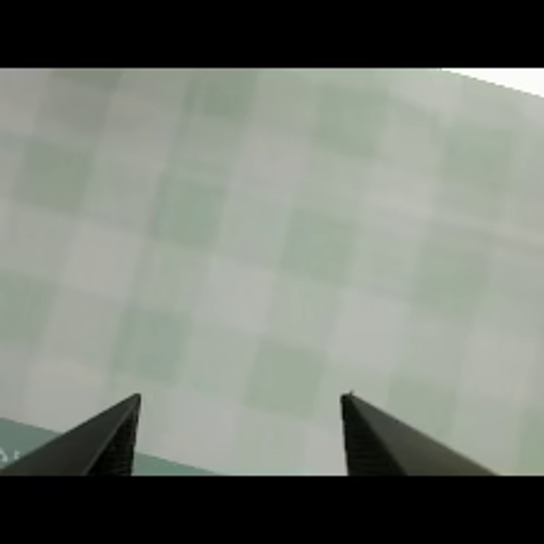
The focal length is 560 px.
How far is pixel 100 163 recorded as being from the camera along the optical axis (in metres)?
0.323

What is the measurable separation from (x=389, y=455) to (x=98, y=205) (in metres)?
0.230

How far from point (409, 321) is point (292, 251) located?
78 mm

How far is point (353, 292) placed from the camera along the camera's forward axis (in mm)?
321

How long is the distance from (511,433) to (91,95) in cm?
30.9

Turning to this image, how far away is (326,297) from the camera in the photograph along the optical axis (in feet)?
1.049

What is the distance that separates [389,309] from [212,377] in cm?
10.9

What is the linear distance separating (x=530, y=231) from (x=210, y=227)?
0.620 feet

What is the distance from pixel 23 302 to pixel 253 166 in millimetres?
153

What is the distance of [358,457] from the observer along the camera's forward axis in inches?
6.99

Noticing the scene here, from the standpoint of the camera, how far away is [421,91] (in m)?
0.337

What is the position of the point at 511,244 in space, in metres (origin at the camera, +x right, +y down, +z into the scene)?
(0.162, -0.035, 0.328)

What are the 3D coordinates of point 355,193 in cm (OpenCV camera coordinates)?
(7.1, -6.5, 32.8)

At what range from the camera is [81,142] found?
323 mm

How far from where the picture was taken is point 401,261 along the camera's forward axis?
1.064ft

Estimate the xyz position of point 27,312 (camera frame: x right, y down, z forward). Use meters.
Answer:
(-0.115, 0.005, 0.309)

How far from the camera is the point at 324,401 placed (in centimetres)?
31.2

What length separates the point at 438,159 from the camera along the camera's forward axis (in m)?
0.332
